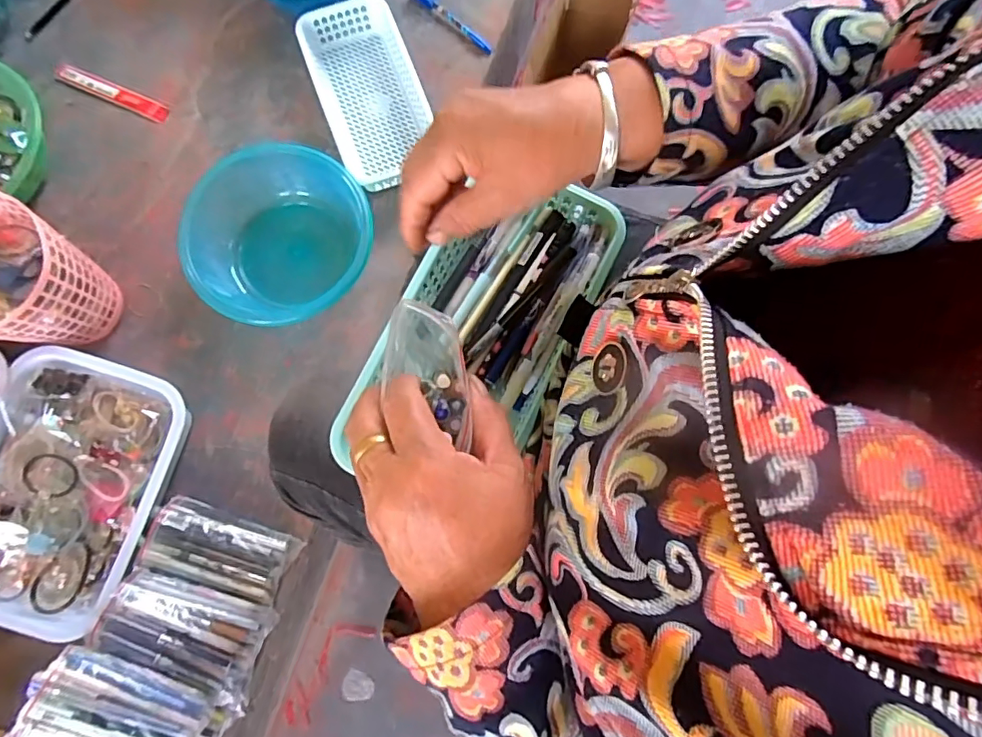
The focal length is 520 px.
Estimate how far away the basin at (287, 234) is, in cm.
65.3
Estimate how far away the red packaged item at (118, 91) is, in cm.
73.7
